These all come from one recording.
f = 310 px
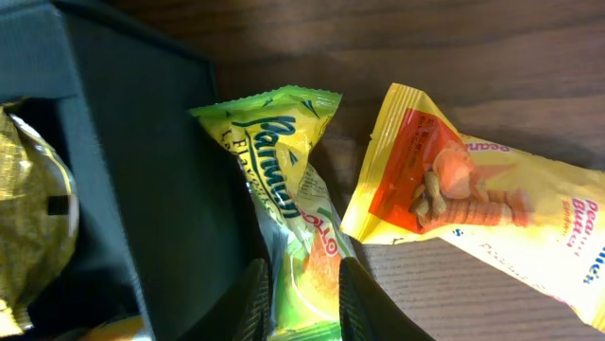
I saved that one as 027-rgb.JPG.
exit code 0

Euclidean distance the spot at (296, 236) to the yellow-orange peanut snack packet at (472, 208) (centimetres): 6.8
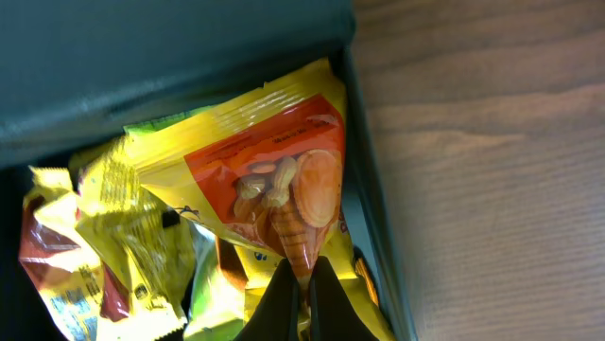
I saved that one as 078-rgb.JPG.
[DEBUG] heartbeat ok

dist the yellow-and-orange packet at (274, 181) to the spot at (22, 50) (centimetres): 9.1
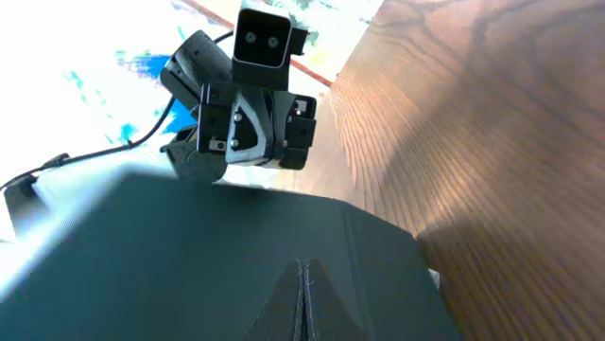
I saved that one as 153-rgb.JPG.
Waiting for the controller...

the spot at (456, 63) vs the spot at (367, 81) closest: spot at (456, 63)
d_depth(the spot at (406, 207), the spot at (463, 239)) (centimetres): 8.4
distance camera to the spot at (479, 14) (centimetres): 35.2
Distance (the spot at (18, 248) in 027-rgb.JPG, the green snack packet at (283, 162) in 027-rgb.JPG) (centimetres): 13.1
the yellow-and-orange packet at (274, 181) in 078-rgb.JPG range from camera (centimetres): 8.8
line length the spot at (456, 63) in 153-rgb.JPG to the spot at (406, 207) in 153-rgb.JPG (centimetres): 17.8
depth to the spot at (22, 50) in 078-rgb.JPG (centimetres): 9.6
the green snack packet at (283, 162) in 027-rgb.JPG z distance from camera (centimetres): 11.4
